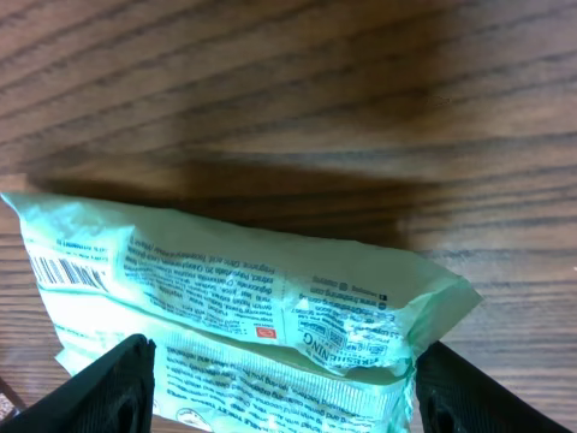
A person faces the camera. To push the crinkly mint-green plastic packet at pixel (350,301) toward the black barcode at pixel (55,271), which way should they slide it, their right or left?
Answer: right
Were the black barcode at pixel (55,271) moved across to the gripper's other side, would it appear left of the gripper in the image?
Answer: no
